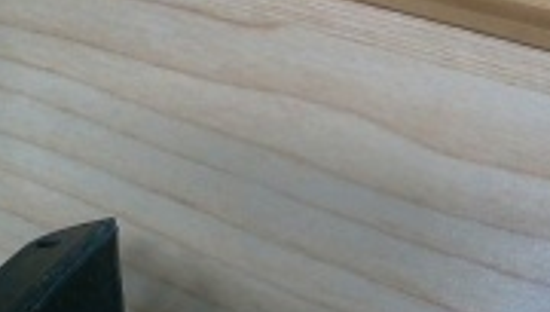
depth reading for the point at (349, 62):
13.3 cm
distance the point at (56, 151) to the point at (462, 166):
7.4 cm
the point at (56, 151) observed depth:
12.5 cm
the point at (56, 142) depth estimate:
12.6 cm
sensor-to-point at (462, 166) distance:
11.8 cm
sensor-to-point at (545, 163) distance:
11.8 cm
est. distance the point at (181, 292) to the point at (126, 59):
5.2 cm
